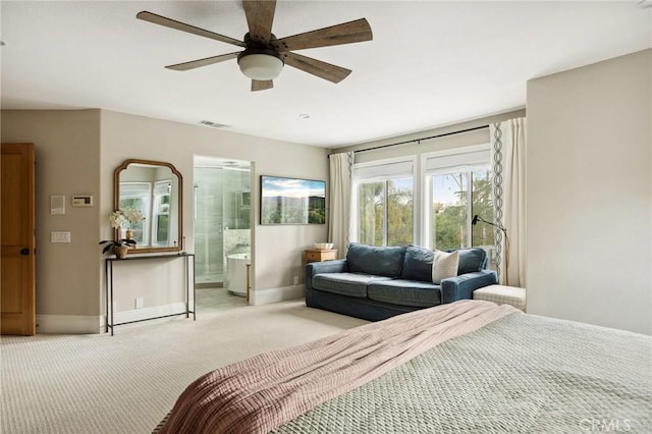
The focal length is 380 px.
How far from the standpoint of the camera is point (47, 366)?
10.8 ft

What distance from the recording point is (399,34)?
8.68 ft

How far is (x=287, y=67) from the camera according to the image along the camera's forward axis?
3.22 metres

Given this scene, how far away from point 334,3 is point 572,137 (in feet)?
7.60

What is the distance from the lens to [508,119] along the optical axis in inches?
179

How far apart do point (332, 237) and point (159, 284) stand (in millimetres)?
2963

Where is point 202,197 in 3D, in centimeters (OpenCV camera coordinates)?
(-243, -39, 742)

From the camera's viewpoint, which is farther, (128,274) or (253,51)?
(128,274)

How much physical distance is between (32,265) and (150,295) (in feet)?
4.24

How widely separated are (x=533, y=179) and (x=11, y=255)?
18.1 feet

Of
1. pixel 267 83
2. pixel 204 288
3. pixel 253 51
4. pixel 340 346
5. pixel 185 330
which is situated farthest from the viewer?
pixel 204 288

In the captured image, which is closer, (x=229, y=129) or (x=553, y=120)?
(x=553, y=120)

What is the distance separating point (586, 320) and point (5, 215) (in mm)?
5903

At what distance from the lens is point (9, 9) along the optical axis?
7.66ft

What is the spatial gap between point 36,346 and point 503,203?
17.4 feet

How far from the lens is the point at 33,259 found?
4.27 meters

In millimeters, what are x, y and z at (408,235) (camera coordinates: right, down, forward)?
(1242, 285, 5727)

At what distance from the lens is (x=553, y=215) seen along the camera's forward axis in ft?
10.8

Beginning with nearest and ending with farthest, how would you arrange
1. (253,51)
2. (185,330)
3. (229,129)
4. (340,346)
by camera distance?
(340,346) < (253,51) < (185,330) < (229,129)

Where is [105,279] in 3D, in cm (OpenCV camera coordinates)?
(-261, 74, 448)

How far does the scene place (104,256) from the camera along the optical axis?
14.7ft

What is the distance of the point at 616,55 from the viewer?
9.71 ft

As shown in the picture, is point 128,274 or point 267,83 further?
point 128,274
